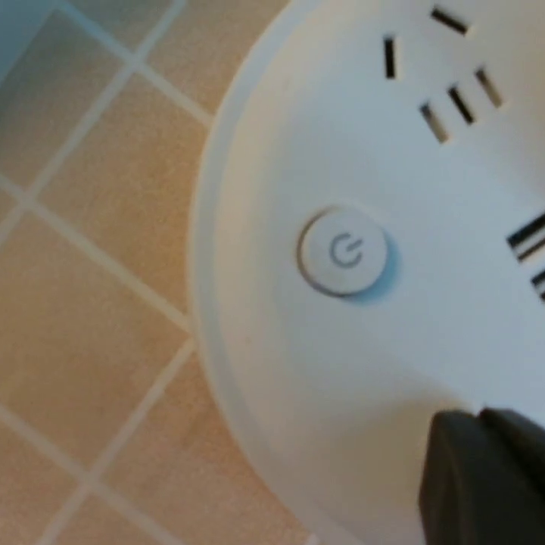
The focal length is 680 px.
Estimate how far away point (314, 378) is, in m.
0.116
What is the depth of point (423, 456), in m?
0.117
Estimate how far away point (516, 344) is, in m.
0.119
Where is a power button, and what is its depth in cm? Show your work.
Location: (341, 241)
Edge pixels: (314, 286), (370, 219)
Span in pixels = √((370 - 314)² + (286 - 219)²) = 87 px
Physical span ≈ 1.5 cm
Depth = focal length · physical span / span in pixels = 680 · 1.5 / 87 = 11.7 cm
